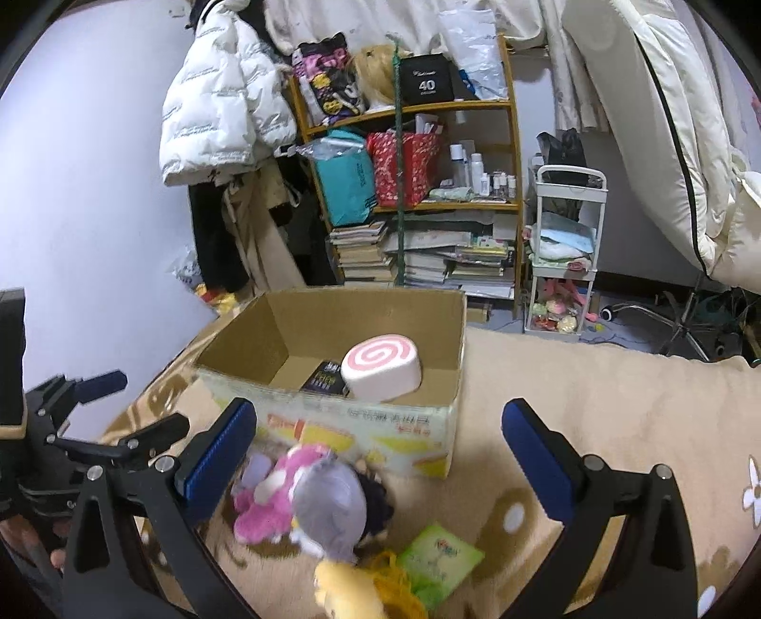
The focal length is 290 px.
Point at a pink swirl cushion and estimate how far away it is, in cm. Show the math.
Pixel: (381, 365)
Edges: (344, 381), (418, 356)
Size in pixels = sqrt((418 - 344)^2 + (381 - 356)^2) = 78 px
Real size: about 7.9 cm
Distance = focal length * real size / size in pixels = 290 * 7.9 / 78 = 29.4 cm
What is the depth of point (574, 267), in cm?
62.4
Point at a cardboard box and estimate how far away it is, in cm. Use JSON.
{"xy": [430, 421], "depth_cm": 17.8}
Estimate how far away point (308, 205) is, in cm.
111.2
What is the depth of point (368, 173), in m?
0.870
